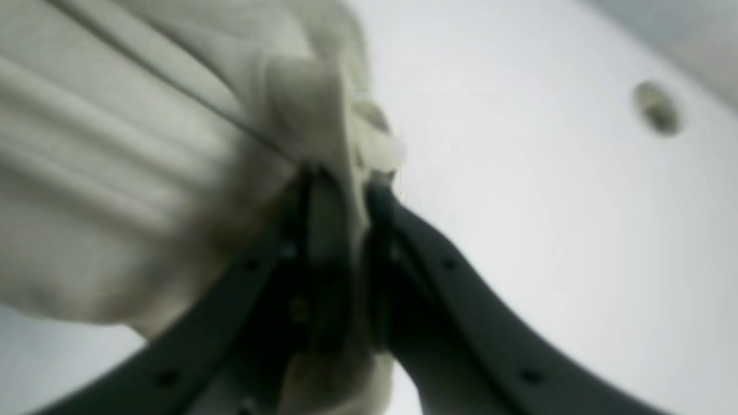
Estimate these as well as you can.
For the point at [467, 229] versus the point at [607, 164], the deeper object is the point at [607, 164].
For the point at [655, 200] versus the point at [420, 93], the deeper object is the point at [655, 200].
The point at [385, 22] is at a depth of 391 mm.
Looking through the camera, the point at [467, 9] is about 440 mm away.
